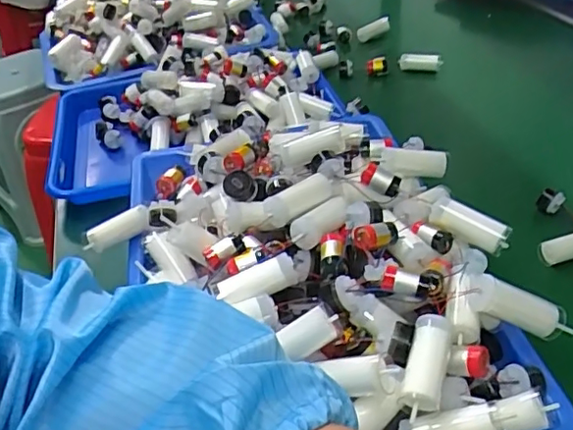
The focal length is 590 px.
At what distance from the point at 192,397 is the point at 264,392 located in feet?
0.094

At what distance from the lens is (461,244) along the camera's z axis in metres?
0.399

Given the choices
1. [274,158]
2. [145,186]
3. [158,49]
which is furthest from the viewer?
[158,49]

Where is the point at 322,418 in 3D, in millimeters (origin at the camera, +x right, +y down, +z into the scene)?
(15, 85, 245)

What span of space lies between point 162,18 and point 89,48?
11.9cm

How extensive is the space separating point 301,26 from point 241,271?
31.44 inches

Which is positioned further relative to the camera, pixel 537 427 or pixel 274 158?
pixel 274 158

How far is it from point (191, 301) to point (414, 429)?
134 mm

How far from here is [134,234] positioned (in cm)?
46.5

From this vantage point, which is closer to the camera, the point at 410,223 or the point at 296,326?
the point at 296,326

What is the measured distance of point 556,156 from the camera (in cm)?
104.0

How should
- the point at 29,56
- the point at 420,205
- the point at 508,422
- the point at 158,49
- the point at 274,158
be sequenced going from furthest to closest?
the point at 29,56 → the point at 158,49 → the point at 274,158 → the point at 420,205 → the point at 508,422

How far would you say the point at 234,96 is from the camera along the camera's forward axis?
0.684 m

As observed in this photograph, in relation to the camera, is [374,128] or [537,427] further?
[374,128]

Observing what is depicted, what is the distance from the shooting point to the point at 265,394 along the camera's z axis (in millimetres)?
239

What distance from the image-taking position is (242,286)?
35.4 centimetres

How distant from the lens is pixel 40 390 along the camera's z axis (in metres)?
0.267

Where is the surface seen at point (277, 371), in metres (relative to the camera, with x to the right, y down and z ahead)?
(-0.004, 0.065, 0.245)

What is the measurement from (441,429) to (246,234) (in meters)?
0.177

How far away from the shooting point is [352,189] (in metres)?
0.420

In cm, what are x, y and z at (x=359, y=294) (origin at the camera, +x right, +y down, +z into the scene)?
(4.3, 4.7, 34.9)

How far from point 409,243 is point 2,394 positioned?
0.243 metres

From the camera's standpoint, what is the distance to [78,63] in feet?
2.769
